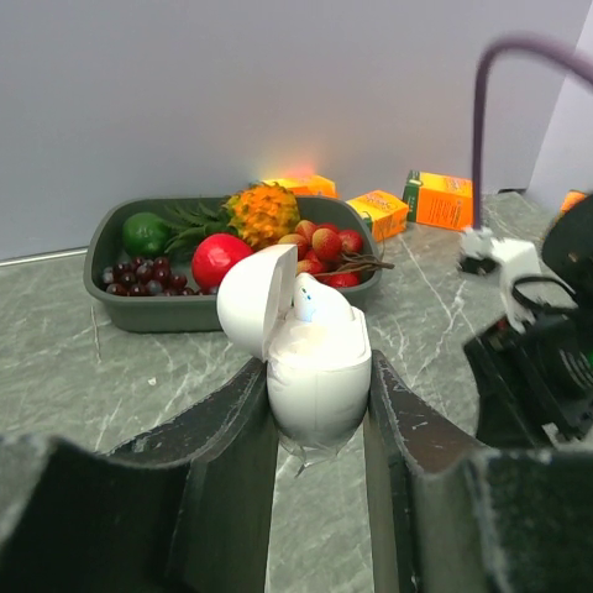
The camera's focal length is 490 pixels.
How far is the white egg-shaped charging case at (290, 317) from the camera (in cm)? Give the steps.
Actual size ≈ 4.8 cm
Edge pixels: (257, 252), (351, 435)
Size in pixels = √((351 - 257)² + (435 - 252)²) = 206 px
Depth = focal length × actual size / size in pixels = 490 × 4.8 / 206 = 11.4 cm
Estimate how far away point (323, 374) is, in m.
0.102
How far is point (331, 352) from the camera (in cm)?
11.0
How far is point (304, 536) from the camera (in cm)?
39.1
